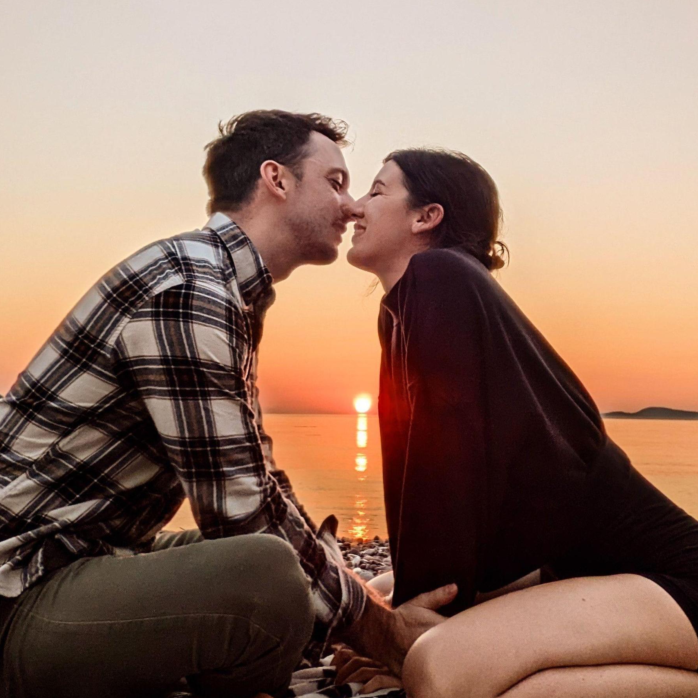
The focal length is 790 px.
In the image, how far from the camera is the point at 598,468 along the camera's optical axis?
8.33 feet

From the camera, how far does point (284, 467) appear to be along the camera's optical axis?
12.7 meters

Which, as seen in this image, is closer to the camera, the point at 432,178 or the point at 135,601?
the point at 135,601

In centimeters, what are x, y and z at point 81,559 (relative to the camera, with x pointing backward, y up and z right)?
(-212, -56, -72)

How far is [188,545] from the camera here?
2066mm

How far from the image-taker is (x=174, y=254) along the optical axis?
225cm

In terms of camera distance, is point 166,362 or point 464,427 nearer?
point 166,362

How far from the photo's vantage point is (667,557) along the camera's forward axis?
2446 mm

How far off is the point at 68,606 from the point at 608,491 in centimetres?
163

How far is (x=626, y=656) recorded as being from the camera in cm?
225

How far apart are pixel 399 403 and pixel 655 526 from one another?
0.95m

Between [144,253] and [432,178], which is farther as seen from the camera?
[432,178]

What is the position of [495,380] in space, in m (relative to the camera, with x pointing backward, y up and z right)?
(-2.54, -0.10, 0.47)

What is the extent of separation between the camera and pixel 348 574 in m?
2.34

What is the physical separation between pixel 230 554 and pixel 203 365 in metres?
0.49

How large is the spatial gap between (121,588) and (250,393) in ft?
2.51

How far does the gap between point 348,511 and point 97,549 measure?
6518 millimetres

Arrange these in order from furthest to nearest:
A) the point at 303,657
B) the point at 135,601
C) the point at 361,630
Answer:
1. the point at 303,657
2. the point at 361,630
3. the point at 135,601

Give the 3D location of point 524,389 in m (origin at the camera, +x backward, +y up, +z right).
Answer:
(-2.51, -0.13, 0.56)

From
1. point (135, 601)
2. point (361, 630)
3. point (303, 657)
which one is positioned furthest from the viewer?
point (303, 657)

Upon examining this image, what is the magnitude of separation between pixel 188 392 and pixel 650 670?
5.02ft

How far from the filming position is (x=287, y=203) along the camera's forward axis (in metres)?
2.89

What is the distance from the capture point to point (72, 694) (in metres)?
2.05
